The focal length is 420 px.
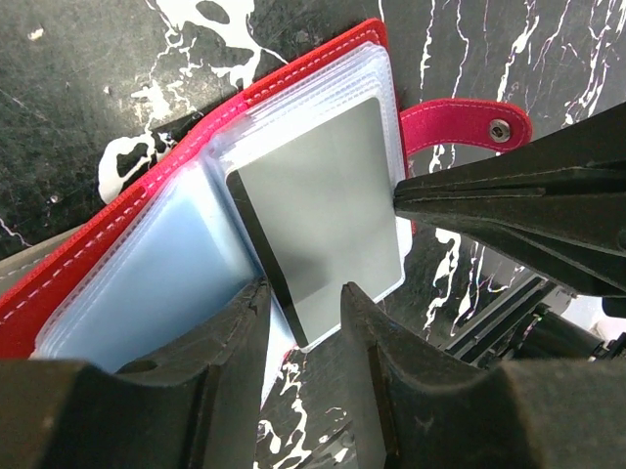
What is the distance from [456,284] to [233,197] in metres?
0.204

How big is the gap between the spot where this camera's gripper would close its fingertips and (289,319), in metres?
0.014

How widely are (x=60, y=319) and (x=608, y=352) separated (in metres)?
0.411

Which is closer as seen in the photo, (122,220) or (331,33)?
(122,220)

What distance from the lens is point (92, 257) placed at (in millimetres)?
97

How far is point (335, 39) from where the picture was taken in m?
0.140

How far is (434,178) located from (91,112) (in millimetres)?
107

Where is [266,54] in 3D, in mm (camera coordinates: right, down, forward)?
(-14, -55, 128)

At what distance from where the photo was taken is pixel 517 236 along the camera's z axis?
145 millimetres

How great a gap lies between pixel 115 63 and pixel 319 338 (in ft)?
0.384

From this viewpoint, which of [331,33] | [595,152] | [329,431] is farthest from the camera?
[329,431]

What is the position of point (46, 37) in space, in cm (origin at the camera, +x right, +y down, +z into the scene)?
(-5.9, -4.4, 9.3)

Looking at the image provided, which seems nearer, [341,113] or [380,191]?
[341,113]

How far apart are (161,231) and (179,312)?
24mm

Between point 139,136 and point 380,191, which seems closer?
point 139,136

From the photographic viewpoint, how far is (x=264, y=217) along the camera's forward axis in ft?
0.420

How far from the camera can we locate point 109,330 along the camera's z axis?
10.1 cm

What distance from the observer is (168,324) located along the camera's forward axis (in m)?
0.114

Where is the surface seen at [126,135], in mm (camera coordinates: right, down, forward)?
(-50, -27, 113)

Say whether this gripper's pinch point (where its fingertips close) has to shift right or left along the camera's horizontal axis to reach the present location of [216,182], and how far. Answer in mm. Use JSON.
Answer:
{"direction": "left", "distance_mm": 24}

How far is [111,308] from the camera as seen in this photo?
0.101 metres

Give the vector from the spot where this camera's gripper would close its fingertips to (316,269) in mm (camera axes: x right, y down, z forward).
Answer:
(5, -7, 0)

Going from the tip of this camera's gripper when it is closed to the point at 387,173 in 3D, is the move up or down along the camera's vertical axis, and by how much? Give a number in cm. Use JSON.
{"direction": "up", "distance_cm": 4.1}

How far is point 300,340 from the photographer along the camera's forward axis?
162 mm

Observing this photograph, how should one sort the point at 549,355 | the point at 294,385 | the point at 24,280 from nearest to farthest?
1. the point at 24,280
2. the point at 294,385
3. the point at 549,355

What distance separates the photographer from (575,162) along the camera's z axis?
0.113 m

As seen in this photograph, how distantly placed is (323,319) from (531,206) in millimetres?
83
